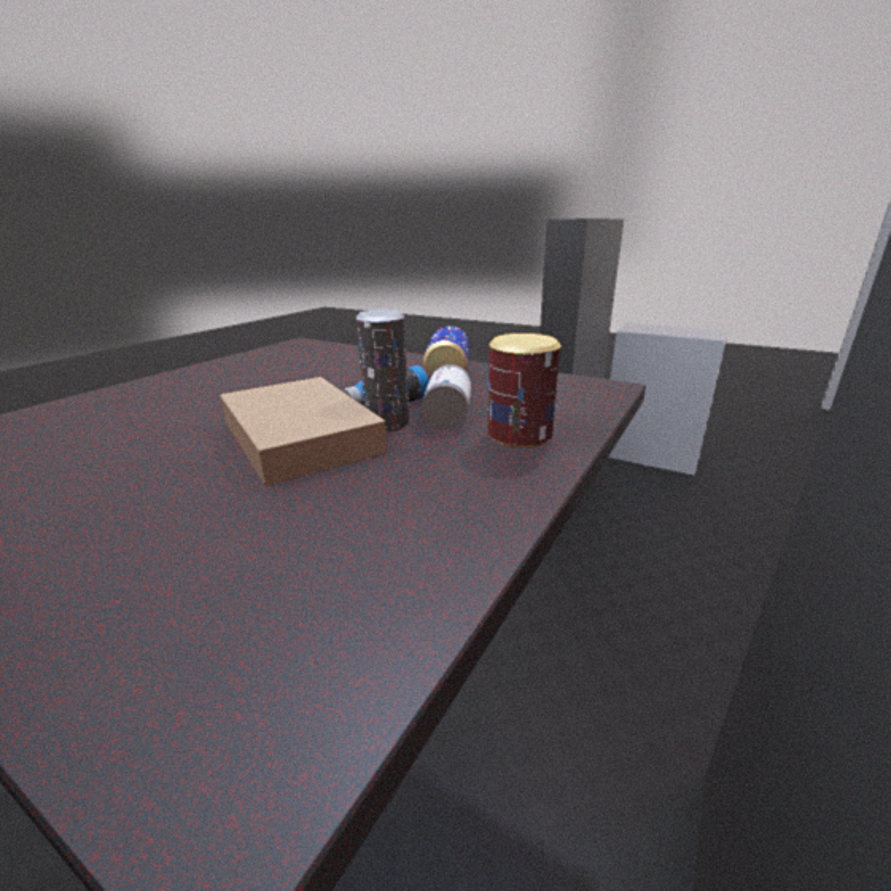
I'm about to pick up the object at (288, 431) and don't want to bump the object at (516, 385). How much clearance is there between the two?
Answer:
Approximately 117 millimetres.
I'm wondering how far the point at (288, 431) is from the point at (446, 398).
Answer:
Approximately 181 millimetres.
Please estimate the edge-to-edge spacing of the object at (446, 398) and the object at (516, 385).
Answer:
Approximately 25 millimetres.
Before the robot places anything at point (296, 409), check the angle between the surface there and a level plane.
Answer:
Approximately 0 degrees.
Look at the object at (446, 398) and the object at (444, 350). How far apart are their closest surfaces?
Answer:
Approximately 43 millimetres.
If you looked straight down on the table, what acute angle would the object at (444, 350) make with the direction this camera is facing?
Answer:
Approximately 4 degrees.
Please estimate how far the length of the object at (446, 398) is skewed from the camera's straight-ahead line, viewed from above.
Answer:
Approximately 5 degrees.
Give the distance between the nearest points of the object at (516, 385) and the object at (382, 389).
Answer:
Approximately 97 millimetres.
